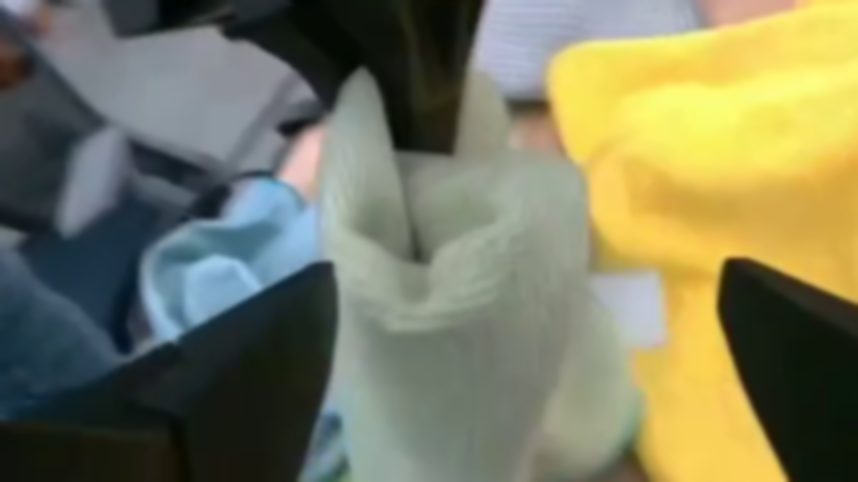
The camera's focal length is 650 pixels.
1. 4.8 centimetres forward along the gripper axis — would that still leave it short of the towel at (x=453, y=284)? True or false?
False.
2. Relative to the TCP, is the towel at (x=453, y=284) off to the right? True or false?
False.
